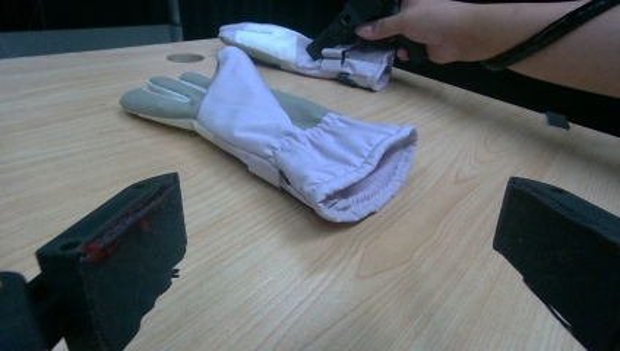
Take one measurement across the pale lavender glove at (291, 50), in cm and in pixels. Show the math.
Actual span ≈ 24.3 cm
Endpoints: (220, 36), (390, 71)
Apparent span = √((390 - 220)² + (71 - 36)²) = 174 px
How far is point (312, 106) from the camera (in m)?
0.261
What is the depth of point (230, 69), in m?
0.253
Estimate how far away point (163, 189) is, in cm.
7.9
